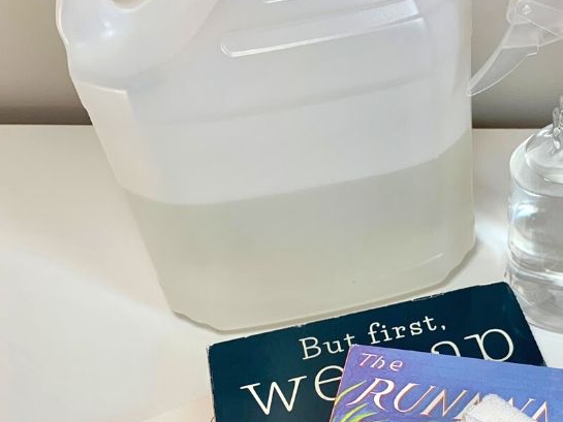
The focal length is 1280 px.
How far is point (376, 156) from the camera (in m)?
0.794
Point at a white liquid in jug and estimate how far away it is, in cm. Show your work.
Position in the image: (313, 246)
Edge pixels: (158, 273), (471, 215)
Apparent size = sqrt((471 - 158)^2 + (273 - 215)^2) = 318 px
Physical size: about 20.6 cm
Depth = focal length * physical size / apparent size = 1280 * 20.6 / 318 = 82.9 cm
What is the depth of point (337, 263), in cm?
84.3
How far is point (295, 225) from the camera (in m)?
0.813
